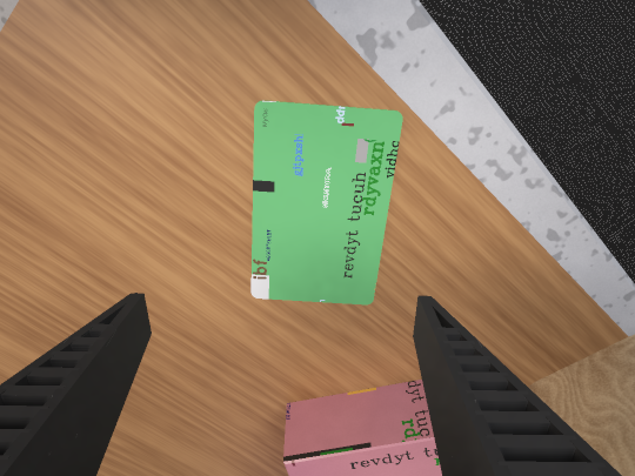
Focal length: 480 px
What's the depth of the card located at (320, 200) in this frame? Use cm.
about 18.9 cm
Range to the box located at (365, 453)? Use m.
about 0.208 m
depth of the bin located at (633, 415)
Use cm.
about 19.8 cm
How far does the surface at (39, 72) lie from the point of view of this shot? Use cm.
about 16.6 cm
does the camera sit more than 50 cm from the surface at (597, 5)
yes
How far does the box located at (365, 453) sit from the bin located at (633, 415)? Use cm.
about 11.2 cm
